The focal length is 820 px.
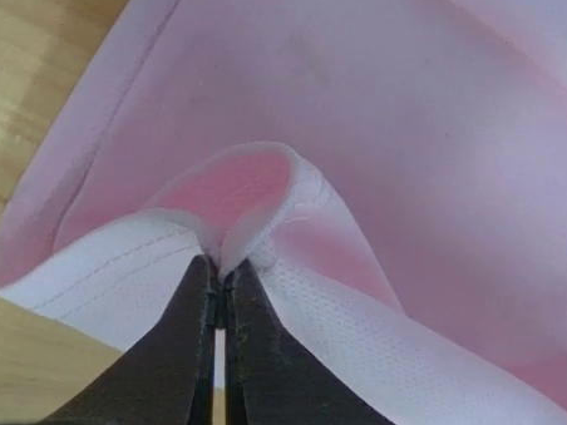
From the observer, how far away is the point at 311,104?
0.228 m

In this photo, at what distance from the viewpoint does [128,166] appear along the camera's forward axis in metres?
0.220

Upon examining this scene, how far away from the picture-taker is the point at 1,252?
22.1cm

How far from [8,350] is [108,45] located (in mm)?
99

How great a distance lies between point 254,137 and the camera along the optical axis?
22.8cm

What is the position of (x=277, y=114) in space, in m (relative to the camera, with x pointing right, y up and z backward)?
(-0.002, 0.027, -0.227)

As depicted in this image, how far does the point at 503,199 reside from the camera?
0.259 meters

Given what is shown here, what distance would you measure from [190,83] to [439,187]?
84mm

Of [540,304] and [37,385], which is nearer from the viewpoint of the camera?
[37,385]

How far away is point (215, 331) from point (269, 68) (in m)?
0.123

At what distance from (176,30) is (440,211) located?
0.100 meters

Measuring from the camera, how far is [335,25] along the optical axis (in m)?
0.220

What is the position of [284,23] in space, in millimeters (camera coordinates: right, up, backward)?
(0, 51, -215)

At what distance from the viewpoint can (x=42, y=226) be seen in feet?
0.722

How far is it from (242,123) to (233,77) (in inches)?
0.54

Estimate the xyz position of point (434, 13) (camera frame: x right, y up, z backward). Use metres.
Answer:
(0.041, 0.055, -0.225)

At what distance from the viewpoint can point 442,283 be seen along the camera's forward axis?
0.878 ft

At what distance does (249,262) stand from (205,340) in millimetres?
40

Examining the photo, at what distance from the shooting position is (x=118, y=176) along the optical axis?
22.0 cm
